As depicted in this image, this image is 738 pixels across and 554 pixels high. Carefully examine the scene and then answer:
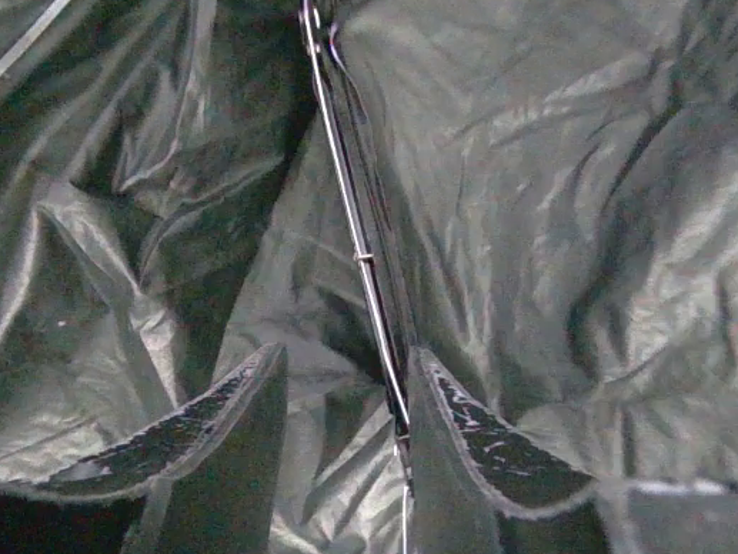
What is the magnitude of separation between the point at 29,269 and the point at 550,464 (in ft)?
0.64

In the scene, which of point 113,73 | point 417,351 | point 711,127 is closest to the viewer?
point 417,351

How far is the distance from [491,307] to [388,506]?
0.07 metres

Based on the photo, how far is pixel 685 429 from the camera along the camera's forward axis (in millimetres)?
187

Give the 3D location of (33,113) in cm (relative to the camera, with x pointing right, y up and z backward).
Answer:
(-11.4, 5.6, -21.0)

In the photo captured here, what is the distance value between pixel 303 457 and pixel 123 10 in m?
0.16

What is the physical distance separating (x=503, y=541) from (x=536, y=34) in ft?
0.55

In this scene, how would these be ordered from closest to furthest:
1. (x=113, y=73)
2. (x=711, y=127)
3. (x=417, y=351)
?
(x=417, y=351), (x=711, y=127), (x=113, y=73)

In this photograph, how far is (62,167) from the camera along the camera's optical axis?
0.21 m

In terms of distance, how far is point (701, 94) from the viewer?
0.585 feet

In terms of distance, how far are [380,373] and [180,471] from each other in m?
0.13

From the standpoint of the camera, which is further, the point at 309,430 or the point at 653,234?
the point at 309,430

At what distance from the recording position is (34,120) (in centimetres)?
21.0

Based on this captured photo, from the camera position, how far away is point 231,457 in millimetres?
89

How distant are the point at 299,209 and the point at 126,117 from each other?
6.4 cm

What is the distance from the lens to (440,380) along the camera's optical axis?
115 millimetres

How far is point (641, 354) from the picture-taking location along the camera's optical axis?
0.611ft

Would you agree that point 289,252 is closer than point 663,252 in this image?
No

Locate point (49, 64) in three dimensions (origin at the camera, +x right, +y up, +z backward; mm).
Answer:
(-106, 70, -204)

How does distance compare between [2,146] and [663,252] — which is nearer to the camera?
[663,252]

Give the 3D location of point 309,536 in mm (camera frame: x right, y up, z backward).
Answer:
(-20, -86, -203)

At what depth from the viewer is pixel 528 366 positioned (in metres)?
0.19

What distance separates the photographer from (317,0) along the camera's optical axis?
0.19 m
